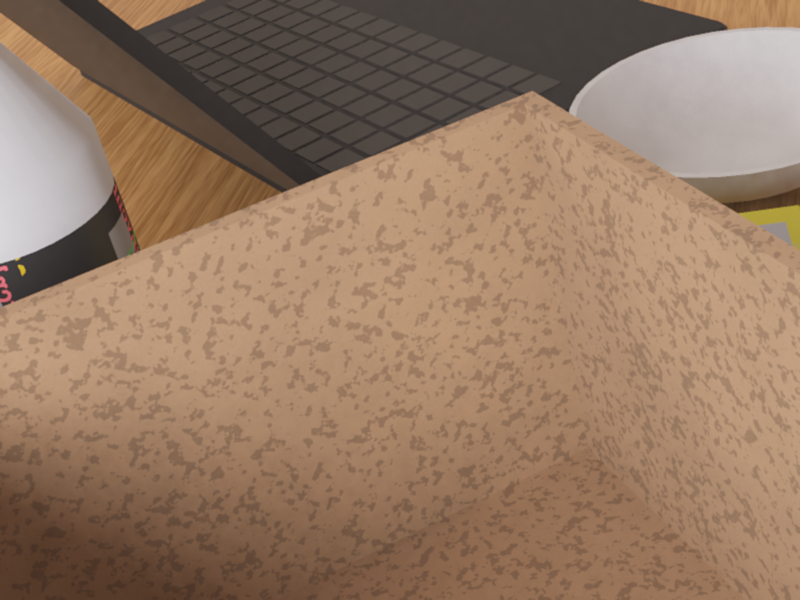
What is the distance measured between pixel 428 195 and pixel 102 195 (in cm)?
9.9

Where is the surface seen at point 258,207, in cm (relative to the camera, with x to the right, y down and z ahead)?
(-3.5, -2.3, 34.6)

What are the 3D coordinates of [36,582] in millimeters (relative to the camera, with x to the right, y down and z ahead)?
(-95, 74, 362)

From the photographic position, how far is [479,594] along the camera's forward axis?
383 millimetres

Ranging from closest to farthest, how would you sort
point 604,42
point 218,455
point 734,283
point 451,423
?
1. point 734,283
2. point 218,455
3. point 451,423
4. point 604,42

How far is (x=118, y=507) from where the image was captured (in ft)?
1.189

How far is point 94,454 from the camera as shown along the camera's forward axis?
35.3 cm

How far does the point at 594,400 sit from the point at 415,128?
24.1cm

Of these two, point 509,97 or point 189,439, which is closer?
point 189,439

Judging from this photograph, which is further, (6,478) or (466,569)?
(466,569)

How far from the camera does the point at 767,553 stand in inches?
13.28

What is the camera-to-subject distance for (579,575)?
1.249ft

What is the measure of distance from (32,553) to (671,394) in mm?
168

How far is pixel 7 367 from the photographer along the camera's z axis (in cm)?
33.3

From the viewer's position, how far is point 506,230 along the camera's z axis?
37.7 centimetres

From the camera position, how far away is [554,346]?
1.318ft

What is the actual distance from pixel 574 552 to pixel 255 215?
0.132 m
